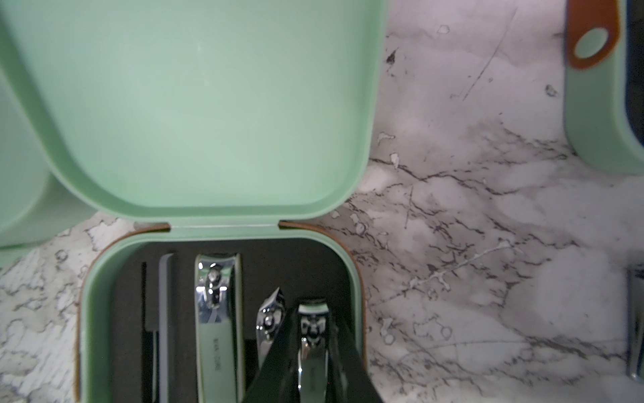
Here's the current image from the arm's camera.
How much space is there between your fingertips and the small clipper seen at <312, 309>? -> ~0.6 in.
